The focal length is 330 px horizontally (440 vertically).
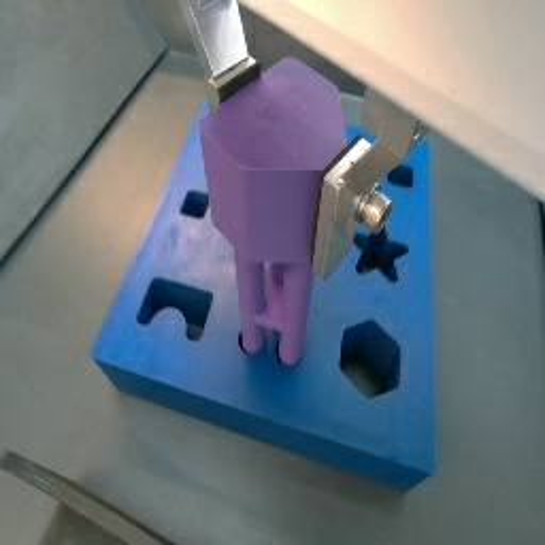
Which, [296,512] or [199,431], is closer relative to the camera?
[296,512]

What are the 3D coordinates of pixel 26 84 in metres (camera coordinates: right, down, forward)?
(-0.255, -0.150, 0.350)

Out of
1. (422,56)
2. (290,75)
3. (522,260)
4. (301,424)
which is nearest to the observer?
(422,56)

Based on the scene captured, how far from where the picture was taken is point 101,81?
404 millimetres

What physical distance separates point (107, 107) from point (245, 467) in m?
0.355

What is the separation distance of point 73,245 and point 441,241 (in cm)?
36.5

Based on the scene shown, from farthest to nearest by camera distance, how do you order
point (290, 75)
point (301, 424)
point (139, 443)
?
point (139, 443) → point (301, 424) → point (290, 75)

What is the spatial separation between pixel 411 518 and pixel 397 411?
0.066 m

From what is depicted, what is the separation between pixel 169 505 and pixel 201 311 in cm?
10.7

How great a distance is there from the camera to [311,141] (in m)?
0.123

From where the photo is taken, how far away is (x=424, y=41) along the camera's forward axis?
0.223 ft

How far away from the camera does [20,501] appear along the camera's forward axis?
0.765 feet

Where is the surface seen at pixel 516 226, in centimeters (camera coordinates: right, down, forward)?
(25.2, -3.4, 33.1)

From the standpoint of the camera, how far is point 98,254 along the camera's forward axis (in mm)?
324

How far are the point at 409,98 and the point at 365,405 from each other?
6.52 inches

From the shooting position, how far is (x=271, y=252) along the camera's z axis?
0.142 meters

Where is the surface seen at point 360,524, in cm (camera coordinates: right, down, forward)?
(6.4, 12.9, 22.4)

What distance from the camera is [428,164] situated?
0.300 metres

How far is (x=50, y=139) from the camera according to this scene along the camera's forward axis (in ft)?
1.167

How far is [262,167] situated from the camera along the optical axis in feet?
0.384

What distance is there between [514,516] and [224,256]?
0.244 meters

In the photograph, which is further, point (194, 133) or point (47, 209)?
point (47, 209)

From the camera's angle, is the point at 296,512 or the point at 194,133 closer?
the point at 296,512
